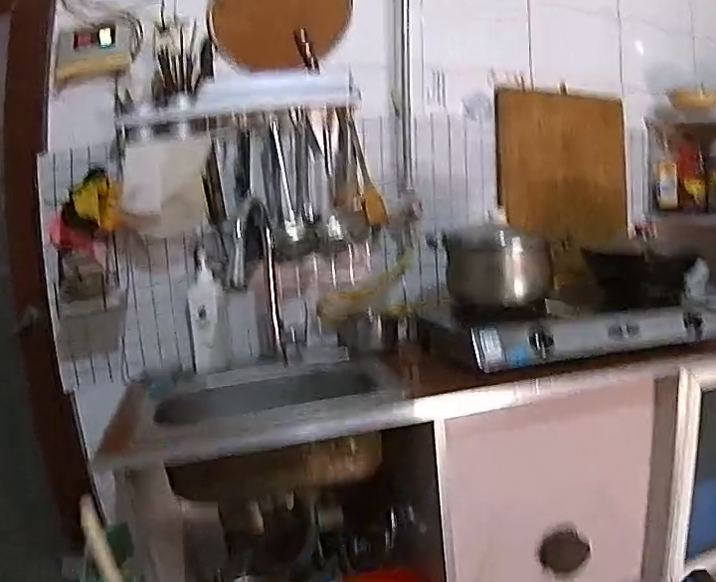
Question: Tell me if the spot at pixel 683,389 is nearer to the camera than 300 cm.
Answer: yes

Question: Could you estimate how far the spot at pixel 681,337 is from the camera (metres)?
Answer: 1.267 m

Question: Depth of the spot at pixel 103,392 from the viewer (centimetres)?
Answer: 148.6 cm

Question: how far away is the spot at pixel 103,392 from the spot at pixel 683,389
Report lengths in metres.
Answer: 1.414 m

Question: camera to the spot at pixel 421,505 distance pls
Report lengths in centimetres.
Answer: 117.9 cm

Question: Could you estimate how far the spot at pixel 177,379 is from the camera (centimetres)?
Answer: 143.4 cm

